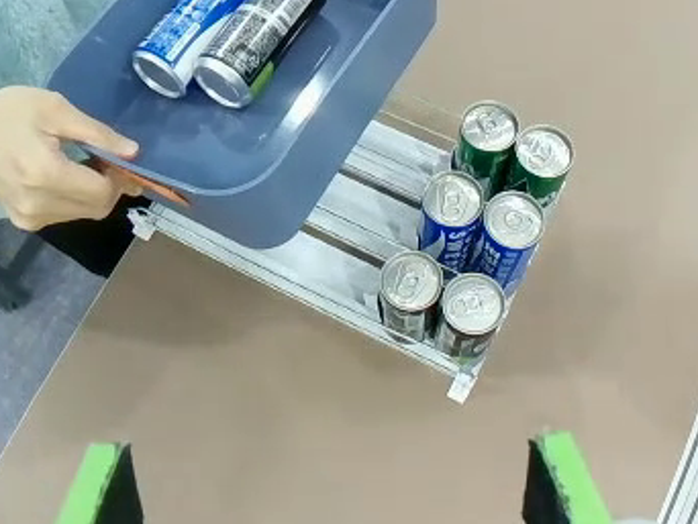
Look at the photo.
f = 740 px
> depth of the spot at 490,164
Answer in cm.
about 62.7 centimeters
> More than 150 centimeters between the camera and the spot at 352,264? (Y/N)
N
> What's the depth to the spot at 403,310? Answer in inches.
about 23.2 inches
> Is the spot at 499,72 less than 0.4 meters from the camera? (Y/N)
N
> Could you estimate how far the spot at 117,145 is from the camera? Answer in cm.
about 45.8 centimeters
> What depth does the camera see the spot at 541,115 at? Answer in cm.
about 78.2 centimeters
